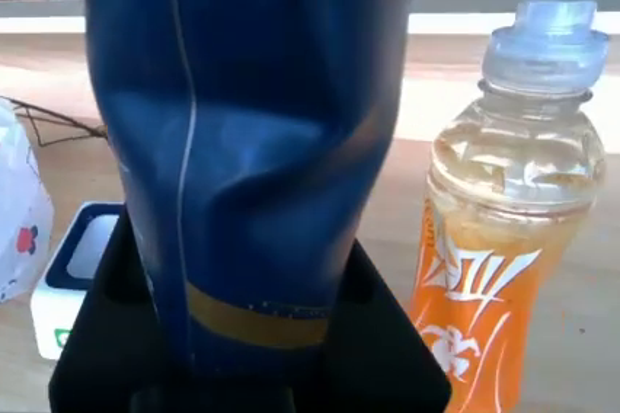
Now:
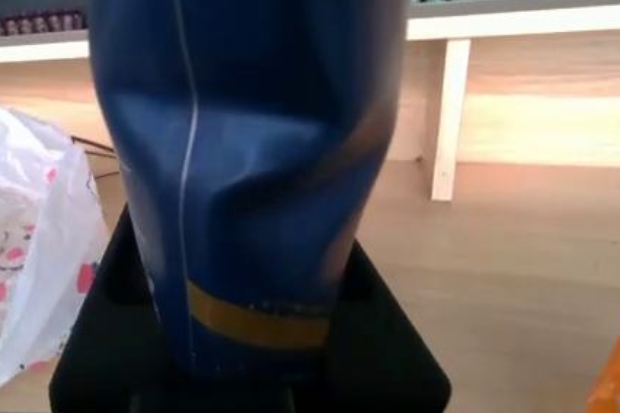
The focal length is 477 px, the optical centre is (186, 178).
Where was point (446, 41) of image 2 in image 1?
hidden
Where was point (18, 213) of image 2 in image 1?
out of view
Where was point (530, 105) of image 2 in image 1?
[430, 91]
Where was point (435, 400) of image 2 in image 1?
on the gripper
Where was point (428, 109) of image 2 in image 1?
hidden
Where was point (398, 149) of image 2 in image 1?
hidden
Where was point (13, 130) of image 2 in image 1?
out of view
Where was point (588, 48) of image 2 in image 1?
[477, 44]
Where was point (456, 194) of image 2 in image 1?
hidden
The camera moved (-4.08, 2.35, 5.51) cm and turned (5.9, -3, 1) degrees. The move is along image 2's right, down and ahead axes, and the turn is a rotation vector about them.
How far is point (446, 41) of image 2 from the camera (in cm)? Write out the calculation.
In image 1: hidden, so can't triangulate
Estimated depth ~ 40.6 cm
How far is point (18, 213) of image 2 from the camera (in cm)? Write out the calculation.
In image 1: out of view, so can't triangulate
Estimated depth ~ 46.3 cm
